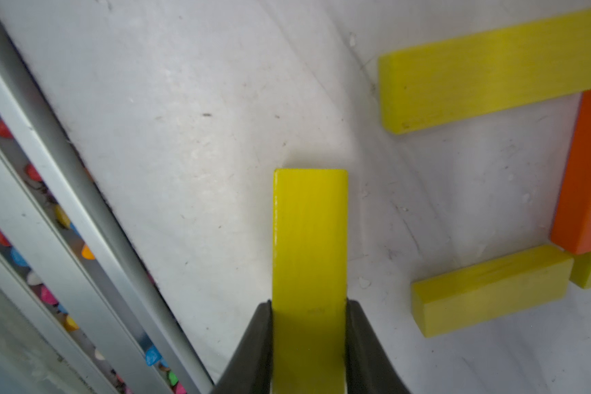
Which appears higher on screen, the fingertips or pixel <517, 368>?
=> the fingertips
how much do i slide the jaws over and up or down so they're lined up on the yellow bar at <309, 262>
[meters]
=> 0.000 to the right / 0.027 up
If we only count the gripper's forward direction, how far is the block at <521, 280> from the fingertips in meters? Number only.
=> 0.033
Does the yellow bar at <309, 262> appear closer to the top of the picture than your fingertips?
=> yes
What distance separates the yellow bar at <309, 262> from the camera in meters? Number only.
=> 0.084
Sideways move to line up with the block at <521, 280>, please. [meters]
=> 0.121 to the right
